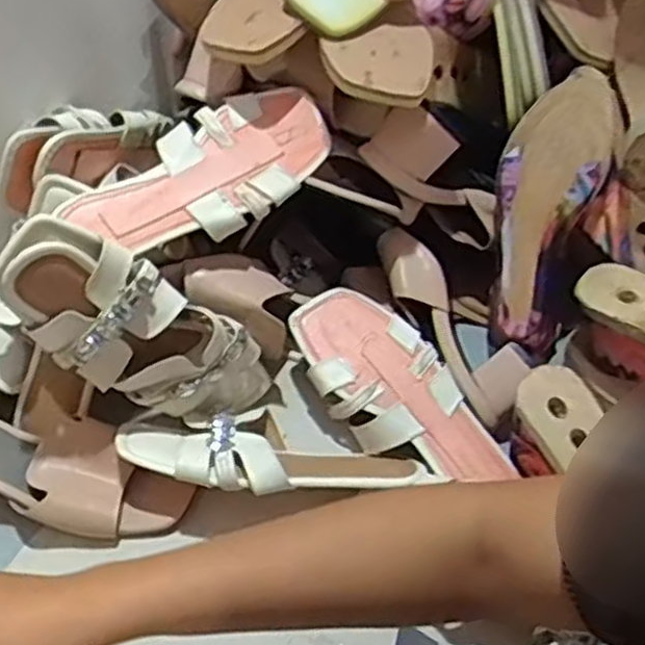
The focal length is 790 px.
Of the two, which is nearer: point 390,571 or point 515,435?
point 390,571

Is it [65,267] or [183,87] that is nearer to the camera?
[65,267]

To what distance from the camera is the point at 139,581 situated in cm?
36.0

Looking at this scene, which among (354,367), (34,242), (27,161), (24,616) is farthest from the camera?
(354,367)

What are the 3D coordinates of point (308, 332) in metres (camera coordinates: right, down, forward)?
(-0.012, 0.009, 0.657)

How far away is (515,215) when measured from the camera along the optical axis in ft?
2.154

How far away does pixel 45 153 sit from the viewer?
1.944 feet

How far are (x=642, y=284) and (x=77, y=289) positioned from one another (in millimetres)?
440

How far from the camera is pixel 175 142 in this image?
617 millimetres

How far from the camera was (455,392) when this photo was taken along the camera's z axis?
2.136 ft

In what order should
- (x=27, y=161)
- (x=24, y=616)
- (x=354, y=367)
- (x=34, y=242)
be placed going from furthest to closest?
(x=354, y=367), (x=27, y=161), (x=34, y=242), (x=24, y=616)

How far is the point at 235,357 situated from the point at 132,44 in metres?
0.319

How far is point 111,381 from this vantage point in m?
0.594

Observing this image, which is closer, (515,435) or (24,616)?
(24,616)

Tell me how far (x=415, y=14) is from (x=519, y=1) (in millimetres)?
97

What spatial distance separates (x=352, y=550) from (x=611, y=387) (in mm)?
390

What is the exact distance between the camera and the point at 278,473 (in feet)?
1.930

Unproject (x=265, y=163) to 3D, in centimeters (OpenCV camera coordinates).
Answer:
(-4.5, -12.3, 63.1)

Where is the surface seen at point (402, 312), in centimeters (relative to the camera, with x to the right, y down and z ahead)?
(6.7, -0.8, 67.7)

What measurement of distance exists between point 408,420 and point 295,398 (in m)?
0.108

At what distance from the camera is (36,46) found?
0.624m

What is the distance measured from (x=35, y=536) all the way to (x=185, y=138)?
33.6 cm

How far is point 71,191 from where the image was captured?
0.594m
